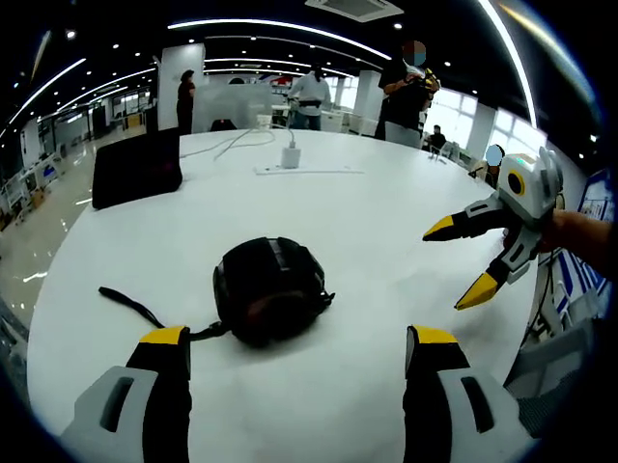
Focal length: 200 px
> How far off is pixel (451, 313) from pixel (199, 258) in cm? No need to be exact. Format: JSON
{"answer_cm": 34}
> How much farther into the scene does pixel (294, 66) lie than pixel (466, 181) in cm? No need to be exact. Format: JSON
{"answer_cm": 387}
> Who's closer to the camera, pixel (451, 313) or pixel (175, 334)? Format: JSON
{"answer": "pixel (175, 334)"}
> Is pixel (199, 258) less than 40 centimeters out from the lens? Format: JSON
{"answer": true}
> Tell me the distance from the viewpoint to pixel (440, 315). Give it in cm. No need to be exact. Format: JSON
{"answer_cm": 21}
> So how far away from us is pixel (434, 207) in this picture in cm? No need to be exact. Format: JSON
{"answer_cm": 47}
